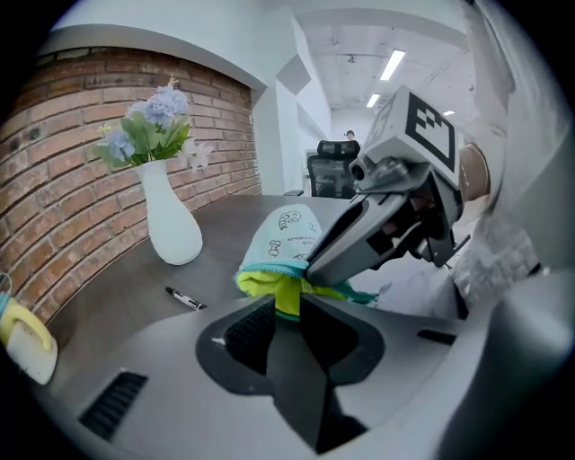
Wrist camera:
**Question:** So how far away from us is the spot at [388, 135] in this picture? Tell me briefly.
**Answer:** About 2.8 inches from the camera.

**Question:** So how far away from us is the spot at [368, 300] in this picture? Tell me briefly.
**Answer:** About 5.0 inches from the camera.

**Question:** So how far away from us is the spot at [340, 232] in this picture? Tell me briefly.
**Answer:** About 5.9 inches from the camera.

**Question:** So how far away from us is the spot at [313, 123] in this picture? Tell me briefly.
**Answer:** About 73.3 inches from the camera.

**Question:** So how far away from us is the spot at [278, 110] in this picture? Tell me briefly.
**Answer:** About 28.2 inches from the camera.

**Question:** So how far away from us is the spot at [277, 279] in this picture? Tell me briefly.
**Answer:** About 5.3 inches from the camera.

